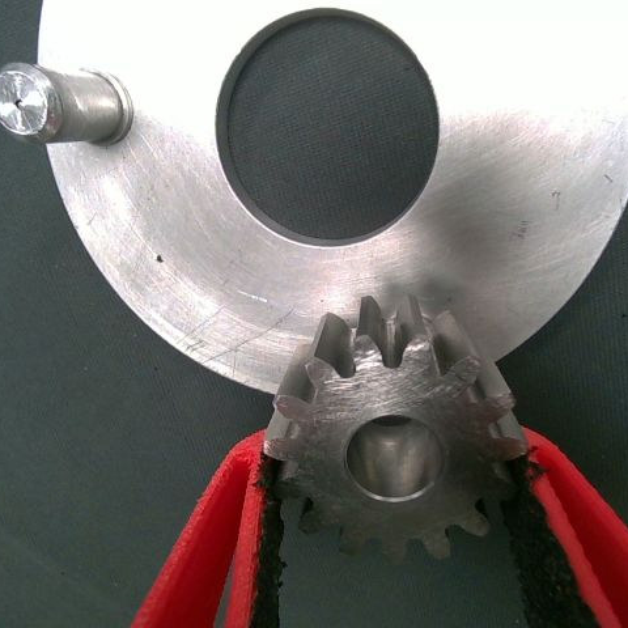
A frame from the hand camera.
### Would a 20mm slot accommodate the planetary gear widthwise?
no

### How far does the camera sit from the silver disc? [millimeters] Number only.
115

